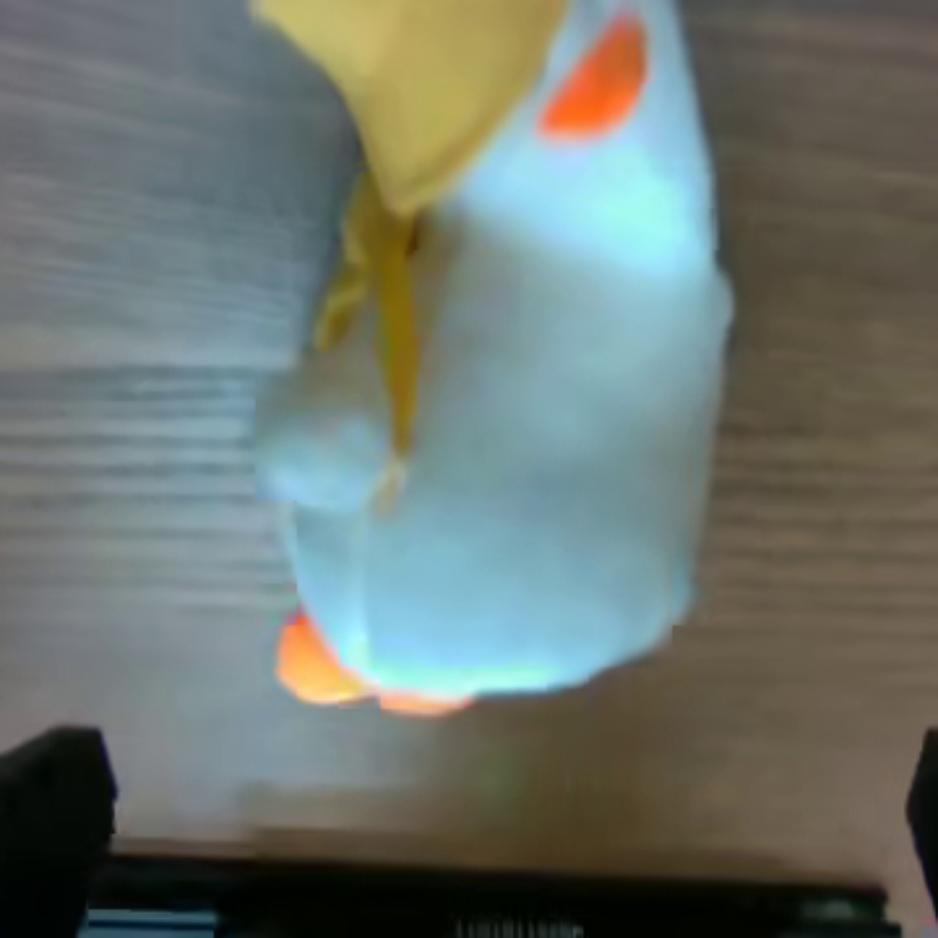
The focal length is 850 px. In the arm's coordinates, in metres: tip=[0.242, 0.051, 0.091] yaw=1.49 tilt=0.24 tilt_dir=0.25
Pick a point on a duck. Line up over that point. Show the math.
Duck: pixel (491, 415)
Spot straight below the gripper: (475, 508)
Error right in the picture ~ 0.003 m
Error up in the picture ~ 0.014 m
Picture right, in the arm's axes = (cos(yaw), sin(yaw)) = (cos(1.49), sin(1.49)) = (0.081, 0.997)
Picture up, in the arm's axes = (-sin(yaw), cos(yaw)) = (-0.997, 0.081)
Move = error right * picture right + error up * picture up = 0.003 * (0.081, 0.997) + 0.014 * (-0.997, 0.081) = (-0.014, 0.004) m
Target = tip + move = (0.242, 0.051) + (-0.014, 0.004) = (0.228, 0.055) m
Length of the move = sqrt((-0.014)**2 + 0.004**2) = 0.015 m
Lined up to begin with (within 0.02 m)? 0.015 < 0.02, so yes
